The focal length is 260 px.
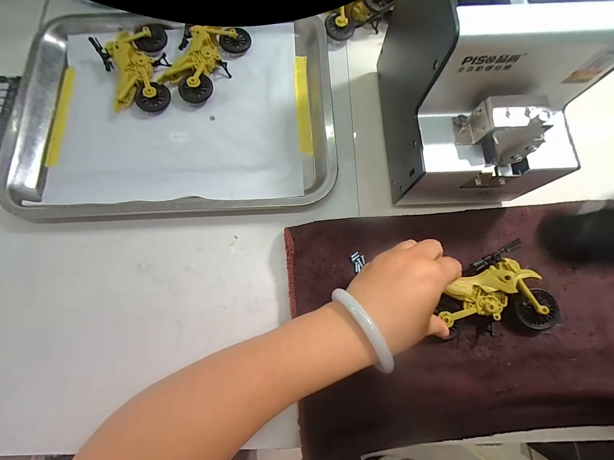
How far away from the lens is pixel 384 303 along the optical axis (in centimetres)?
18.3

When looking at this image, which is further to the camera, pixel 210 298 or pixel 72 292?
pixel 72 292

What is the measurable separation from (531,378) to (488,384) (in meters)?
0.04

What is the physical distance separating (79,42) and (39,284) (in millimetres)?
319

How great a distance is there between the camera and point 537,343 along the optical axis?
0.24 m

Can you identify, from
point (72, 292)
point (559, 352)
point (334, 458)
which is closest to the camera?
point (334, 458)

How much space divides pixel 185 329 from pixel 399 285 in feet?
0.65

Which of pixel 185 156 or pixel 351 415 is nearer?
pixel 351 415

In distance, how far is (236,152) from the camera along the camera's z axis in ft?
0.96

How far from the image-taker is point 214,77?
1.038 feet

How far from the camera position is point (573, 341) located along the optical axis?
24.1cm

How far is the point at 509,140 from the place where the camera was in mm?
194

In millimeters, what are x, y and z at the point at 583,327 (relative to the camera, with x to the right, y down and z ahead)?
(261, 92, 244)

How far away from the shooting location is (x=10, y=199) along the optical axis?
10.27 inches

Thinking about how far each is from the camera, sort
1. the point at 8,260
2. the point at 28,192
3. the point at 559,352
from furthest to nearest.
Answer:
1. the point at 8,260
2. the point at 28,192
3. the point at 559,352

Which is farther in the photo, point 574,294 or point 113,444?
point 574,294

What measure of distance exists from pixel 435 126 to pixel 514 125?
5.2 cm

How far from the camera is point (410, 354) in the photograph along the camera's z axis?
0.24 m

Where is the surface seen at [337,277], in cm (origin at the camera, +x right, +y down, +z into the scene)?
(3.0, 4.7, 25.4)

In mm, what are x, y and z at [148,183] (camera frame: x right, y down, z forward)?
(-165, -49, 270)

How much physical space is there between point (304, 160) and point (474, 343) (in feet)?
0.81

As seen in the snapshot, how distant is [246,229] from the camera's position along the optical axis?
270mm

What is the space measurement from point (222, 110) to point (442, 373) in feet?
1.17
